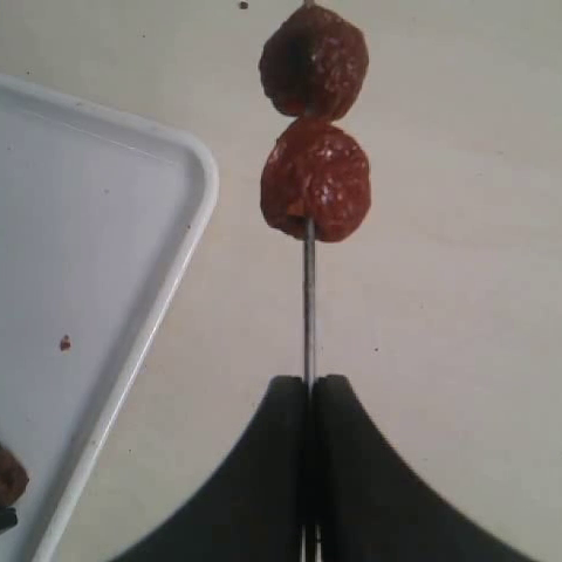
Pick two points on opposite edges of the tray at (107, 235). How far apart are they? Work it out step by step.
Physical span ≈ 19.9 cm
Edges: (74, 97), (74, 508)
Apparent span = 508 - 97 = 411 px
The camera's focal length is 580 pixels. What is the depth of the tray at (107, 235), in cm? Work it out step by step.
Depth = focal length × physical span / apparent span = 580 × 19.9 / 411 = 28.1 cm
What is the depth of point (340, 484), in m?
0.077
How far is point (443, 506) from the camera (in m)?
0.072
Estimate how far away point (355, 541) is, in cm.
6.4
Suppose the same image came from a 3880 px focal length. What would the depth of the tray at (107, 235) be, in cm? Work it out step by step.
Depth = focal length × physical span / apparent span = 3880 × 19.9 / 411 = 187.9 cm
